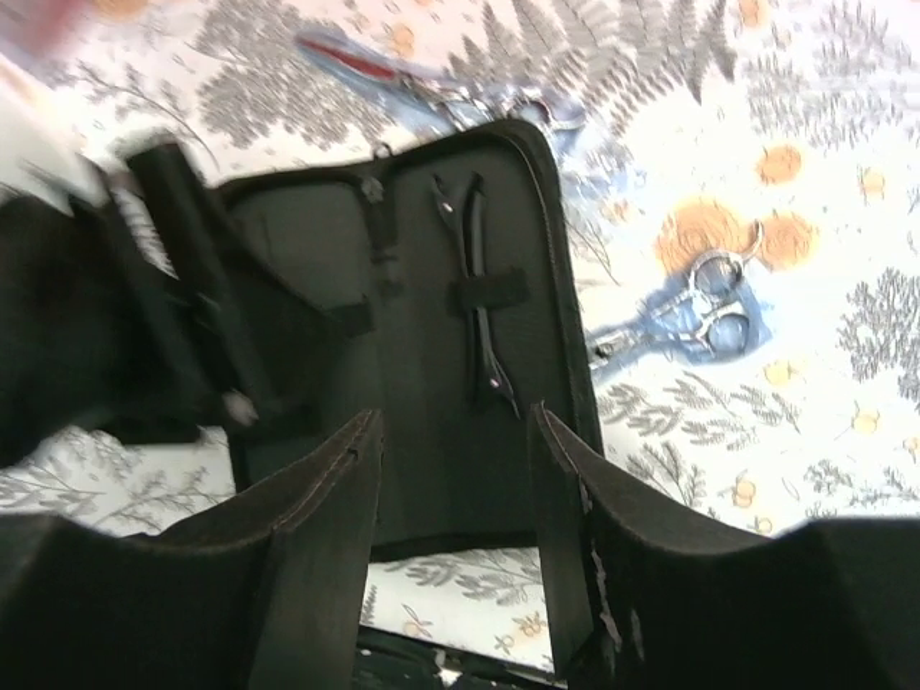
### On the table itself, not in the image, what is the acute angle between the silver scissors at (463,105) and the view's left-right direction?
19 deg.

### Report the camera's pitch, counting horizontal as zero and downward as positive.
82 deg.

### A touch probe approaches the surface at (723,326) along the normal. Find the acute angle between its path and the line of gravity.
1 deg.

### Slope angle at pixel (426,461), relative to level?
1 deg.

